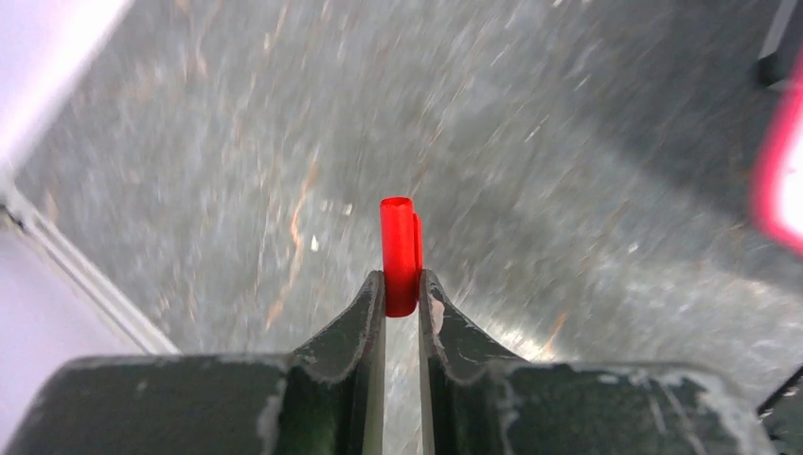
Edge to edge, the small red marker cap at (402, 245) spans 0.014 m.
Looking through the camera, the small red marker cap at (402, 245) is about 0.135 m away.
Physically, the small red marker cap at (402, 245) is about 0.040 m in length.
